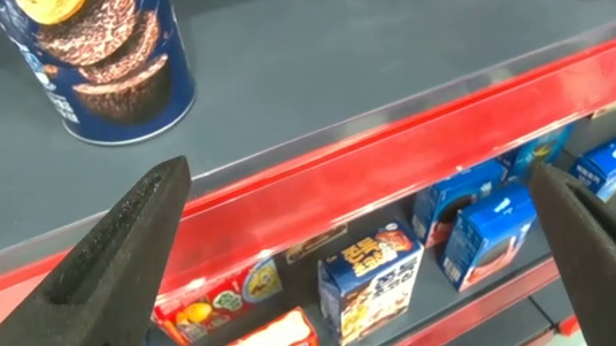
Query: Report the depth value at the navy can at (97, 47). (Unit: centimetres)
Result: 17.9 cm
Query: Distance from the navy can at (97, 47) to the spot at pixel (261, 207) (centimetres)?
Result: 9.4 cm
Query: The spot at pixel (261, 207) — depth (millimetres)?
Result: 207 mm
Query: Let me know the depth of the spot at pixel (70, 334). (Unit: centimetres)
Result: 7.4 cm
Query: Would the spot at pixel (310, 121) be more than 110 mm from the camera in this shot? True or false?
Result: true
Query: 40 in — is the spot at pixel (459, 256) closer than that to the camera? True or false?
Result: true
